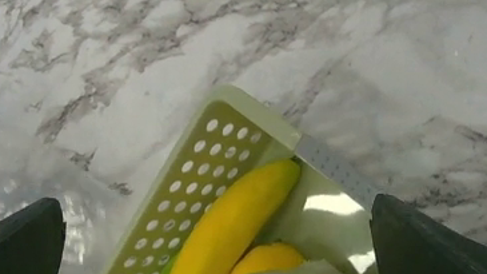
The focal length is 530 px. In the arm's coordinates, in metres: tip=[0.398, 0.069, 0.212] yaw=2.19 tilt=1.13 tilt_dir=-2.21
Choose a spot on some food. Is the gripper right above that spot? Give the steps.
Food: pixel (228, 226)
Where the gripper would land: (412, 216)
Error right in the image ≈ -0.093 m
Error up in the image ≈ -0.005 m
Image right, in the arm's axes = (cos(yaw), sin(yaw)) = (cos(2.19), sin(2.19)) = (-0.580, 0.814)
Image up, in the arm's axes = (-sin(yaw), cos(yaw)) = (-0.814, -0.580)
Move = error right × image right + error up × image up = -0.093 × (-0.580, 0.814) + (-0.005) × (-0.814, -0.580) = (0.058, -0.073) m
Target = tip + move = (0.398, 0.069) + (0.058, -0.073) = (0.456, -0.004) m
Length of the move = √(0.058² + (-0.073)²) = 0.093 m
Lined up (within 0.02 m)? 0.093 ≥ 0.02, so no
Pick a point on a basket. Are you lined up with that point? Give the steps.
Basket: pixel (235, 135)
Where the gripper would land: (412, 216)
Error right in the image ≈ -0.091 m
Error up in the image ≈ 0.051 m
Image right, in the arm's axes = (cos(yaw), sin(yaw)) = (cos(2.19), sin(2.19)) = (-0.580, 0.814)
Image up, in the arm's axes = (-sin(yaw), cos(yaw)) = (-0.814, -0.580)
Move = error right × image right + error up × image up = -0.091 × (-0.580, 0.814) + 0.051 × (-0.814, -0.580) = (0.011, -0.104) m
Target = tip + move = (0.398, 0.069) + (0.011, -0.104) = (0.409, -0.035) m
Length of the move = √(0.011² + (-0.104)²) = 0.105 m
Lined up (within 0.02 m)? 0.105 ≥ 0.02, so no
